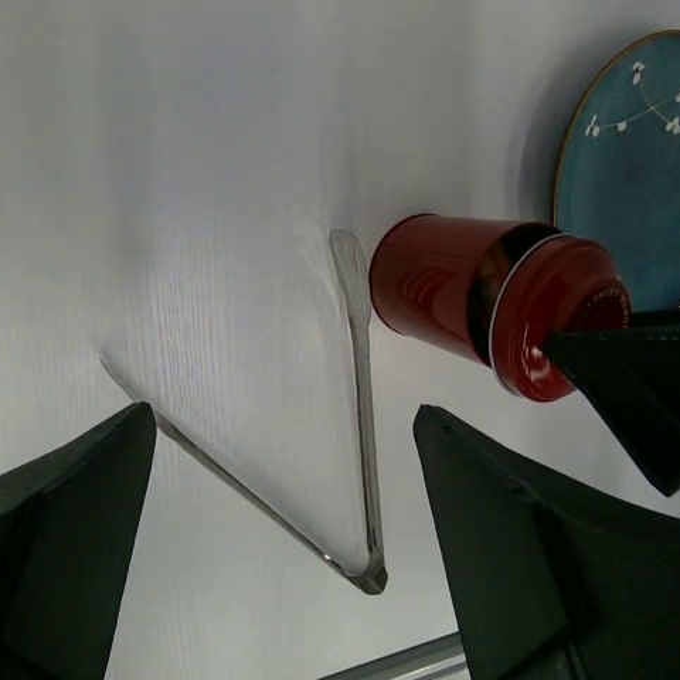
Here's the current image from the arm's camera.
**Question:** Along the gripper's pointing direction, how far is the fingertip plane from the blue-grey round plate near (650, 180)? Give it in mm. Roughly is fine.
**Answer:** 305 mm more.

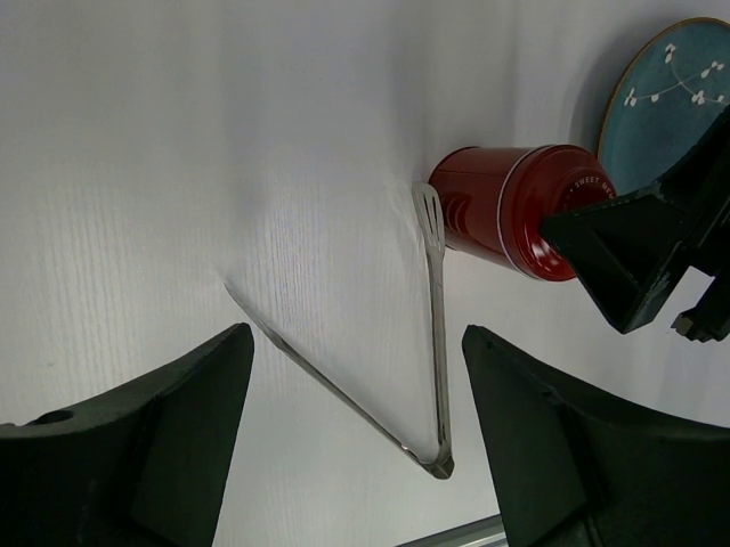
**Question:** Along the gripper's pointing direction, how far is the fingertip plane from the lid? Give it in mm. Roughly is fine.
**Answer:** 128 mm more.

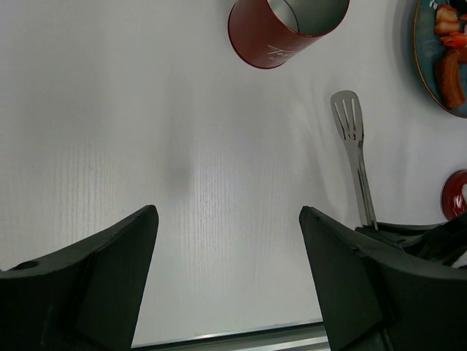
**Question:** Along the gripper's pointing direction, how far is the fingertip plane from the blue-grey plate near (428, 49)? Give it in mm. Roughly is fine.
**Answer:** 301 mm more.

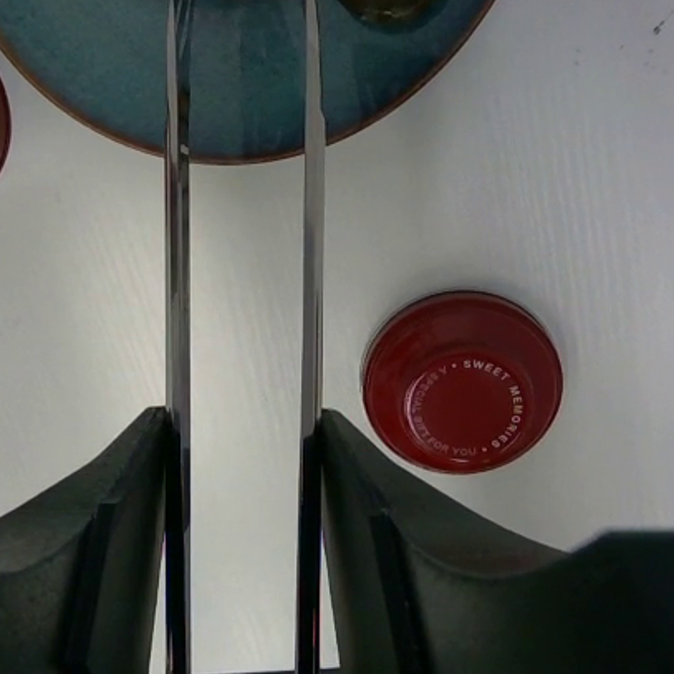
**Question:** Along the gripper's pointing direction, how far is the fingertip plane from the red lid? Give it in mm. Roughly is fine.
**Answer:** 76 mm more.

